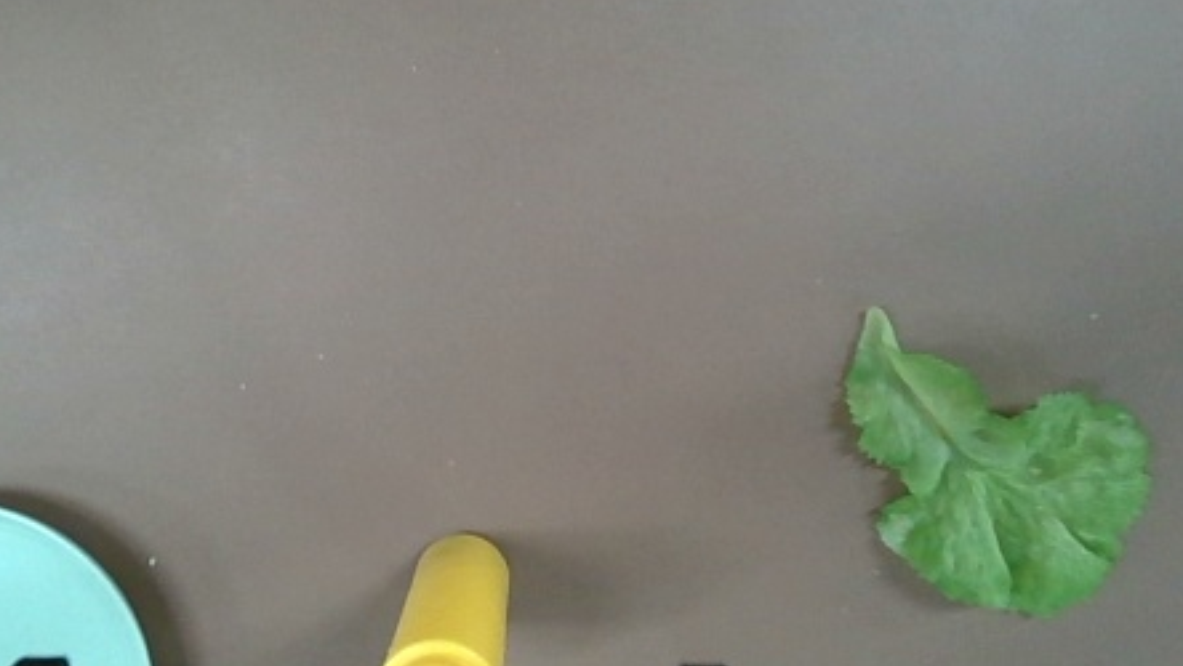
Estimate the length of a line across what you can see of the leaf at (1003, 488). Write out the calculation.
Physical size ≈ 13.6 cm
Endpoints: (858, 430), (1123, 536)
Size in the image = sqrt((1123 - 858)^2 + (536 - 430)^2) = 285 px
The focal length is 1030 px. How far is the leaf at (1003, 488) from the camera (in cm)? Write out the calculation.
Depth = focal length * physical size / size in the image = 1030 * 13.6 / 285 = 49.2 cm
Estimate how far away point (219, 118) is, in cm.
50.6
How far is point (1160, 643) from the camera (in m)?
0.499
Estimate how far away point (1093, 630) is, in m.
0.501
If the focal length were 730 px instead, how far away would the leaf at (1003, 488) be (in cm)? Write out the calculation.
Depth = focal length * physical size / size in the image = 730 * 13.6 / 285 = 34.8 cm
